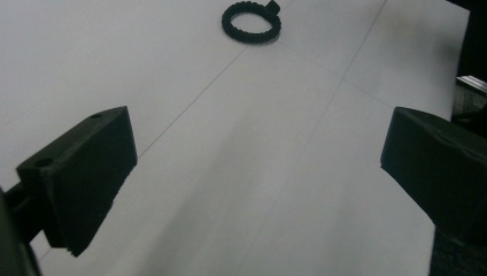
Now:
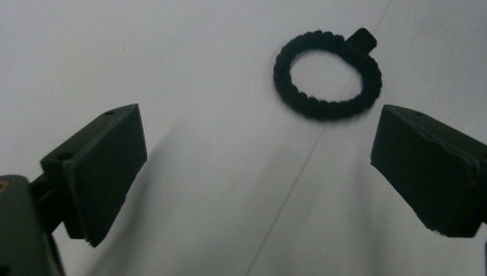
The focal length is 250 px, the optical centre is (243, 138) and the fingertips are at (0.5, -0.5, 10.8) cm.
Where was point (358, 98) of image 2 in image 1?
[267, 33]
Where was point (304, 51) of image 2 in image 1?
[241, 12]
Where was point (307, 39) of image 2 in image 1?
[242, 5]
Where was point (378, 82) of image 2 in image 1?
[279, 27]
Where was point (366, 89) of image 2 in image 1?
[272, 30]
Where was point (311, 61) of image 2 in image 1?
[245, 17]
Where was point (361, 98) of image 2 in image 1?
[268, 33]
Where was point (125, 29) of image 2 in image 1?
out of view
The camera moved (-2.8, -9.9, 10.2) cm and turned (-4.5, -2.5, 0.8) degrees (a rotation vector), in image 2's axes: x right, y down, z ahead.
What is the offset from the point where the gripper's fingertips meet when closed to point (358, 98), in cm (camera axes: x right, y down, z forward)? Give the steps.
In image 1: (267, 33)
Lens distortion: small
Without the rotation = (267, 33) rotated by (4.5, 2.5, -0.8) degrees = (278, 8)
Parallax in y = 8 - 98 = -90 px
Pixels from centre = 8 - 138 = -130 px
Depth = (focal length × move down - pixels from centre × move ahead) / parallax = (250 × (-9.9) - (-130) × 10.2) / (-90) = (-2475 - (-1326)) / (-90) = -1149 / (-90) = 12.8 cm
Right of the camera = (x - centre x) × depth / focal length = (358 - 243) × 12.8 / 250 = 5.9 cm
Down from the camera = (y - centre y) × depth / focal length = (98 - 138) × 12.8 / 250 = -2.0 cm
Offset = (right, down, depth) - fingertips = (5.9, -2.0, 12.8) - (0.5, -0.5, 10.8) = (5.4, -1.5, 2.0) cm
If I closed now, would that point be between the fingertips? no
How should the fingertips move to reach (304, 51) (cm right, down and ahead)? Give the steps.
In image 1: (241, 12)
Lens distortion: small
Without the rotation = (241, 12) rotated by (4.5, 2.5, -0.8) degrees = (250, -14)
Parallax in y = -14 - 51 = -65 px
Pixels from centre = -14 - 138 = -152 px
Depth = (focal length × move down - pixels from centre × move ahead) / parallax = (250 × (-9.9) - (-152) × 10.2) / (-65) = (-2475 - (-1550.4)) / (-65) = -924.6 / (-65) = 14.2 cm
Right of the camera = (x - centre x) × depth / focal length = (304 - 243) × 14.2 / 250 = 3.5 cm
Down from the camera = (y - centre y) × depth / focal length = (51 - 138) × 14.2 / 250 = -4.9 cm
Offset = (right, down, depth) - fingertips = (3.5, -4.9, 14.2) - (0.5, -0.5, 10.8) = (3.0, -4.4, 3.4) cm
If I closed now, would that point be between the fingertips? no
